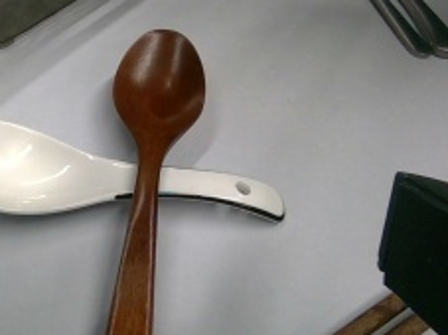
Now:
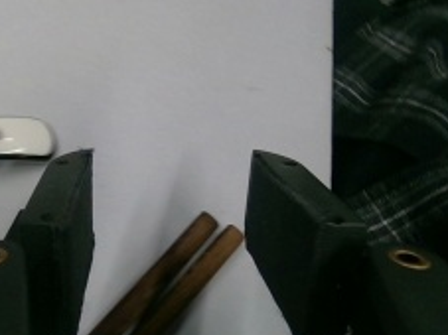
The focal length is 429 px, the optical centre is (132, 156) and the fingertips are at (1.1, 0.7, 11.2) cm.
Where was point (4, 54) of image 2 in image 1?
[243, 130]
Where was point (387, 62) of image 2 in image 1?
out of view
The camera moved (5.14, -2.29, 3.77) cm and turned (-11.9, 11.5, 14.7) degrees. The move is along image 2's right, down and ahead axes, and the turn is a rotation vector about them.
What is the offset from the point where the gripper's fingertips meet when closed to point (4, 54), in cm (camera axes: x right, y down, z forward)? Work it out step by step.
Same point in image 1: (243, 130)
Lens distortion: small
Without the rotation = (243, 130) rotated by (11.9, -11.5, -14.7) degrees = (136, 24)
Disparity in x = 136 - 4 = 132 px
Pixels from centre = 136 - 132 = 4 px
Depth = (focal length * move right - pixels from centre * move ahead) / disparity = (429 * 5.14 - 4 * 3.77) / 132 = (2205.06 - 15.08) / 132 = 2189.98 / 132 = 16.6 cm
Right of the camera = (x - centre x) * depth / focal length = (4 - 132) * 16.6 / 429 = -5.0 cm
Down from the camera = (y - centre y) * depth / focal length = (54 - 156) * 16.6 / 429 = -3.9 cm
From the fingertips = (right, down, depth) - fingertips = (-5.0, -3.9, 16.6) - (1.1, 0.7, 11.2) = (-6.1, -4.6, 5.4) cm
Would the fingertips close on that exact spot? no
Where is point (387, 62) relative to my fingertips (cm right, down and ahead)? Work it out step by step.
Same point in image 1: out of view, so can't triangulate
Depth ~ 29.7 cm
Right of the camera ~ 17.9 cm
Down from the camera ~ -6.6 cm
From the fingertips = (right, down, depth) - fingertips = (17.9, -6.6, 29.7) - (1.1, 0.7, 11.2) = (16.8, -7.3, 18.5) cm
Would the fingertips close on that exact spot? no
